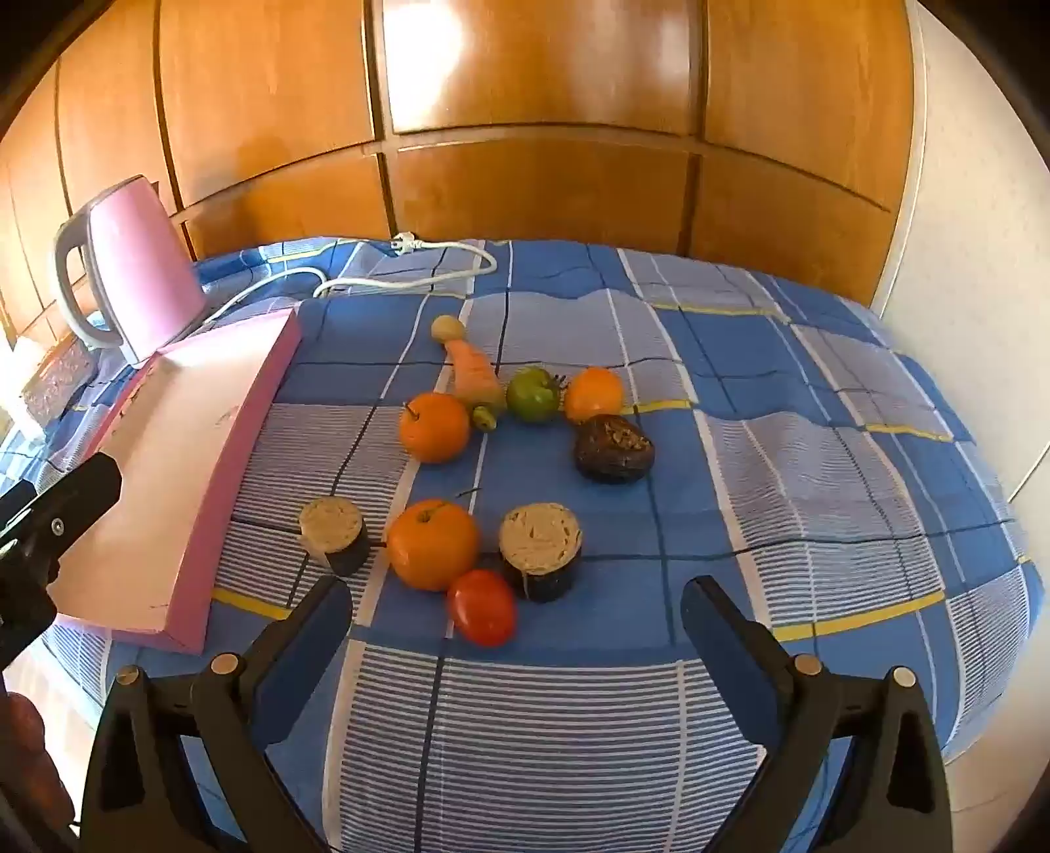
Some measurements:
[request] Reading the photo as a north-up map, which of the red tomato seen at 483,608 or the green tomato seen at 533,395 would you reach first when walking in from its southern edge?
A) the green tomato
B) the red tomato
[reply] B
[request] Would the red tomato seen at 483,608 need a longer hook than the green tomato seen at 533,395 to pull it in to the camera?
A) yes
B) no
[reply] B
